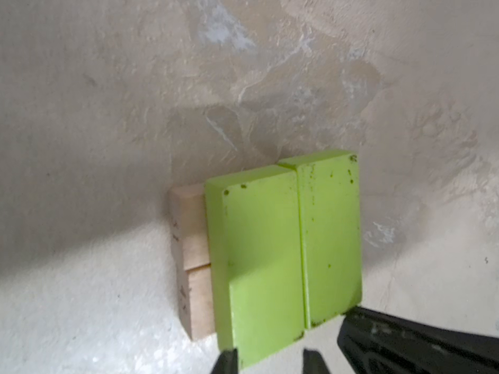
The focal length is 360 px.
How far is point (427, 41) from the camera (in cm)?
20.8
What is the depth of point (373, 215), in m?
0.193
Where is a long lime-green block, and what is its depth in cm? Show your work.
Position in the image: (255, 197)
Edges: (211, 270), (301, 262)
Apparent span = sqrt((301 - 211)^2 + (270 - 262)^2) = 90 px
Actual span: about 3.2 cm
Depth = focal length * actual span / apparent span = 360 * 3.2 / 90 = 12.8 cm
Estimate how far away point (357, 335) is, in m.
0.140
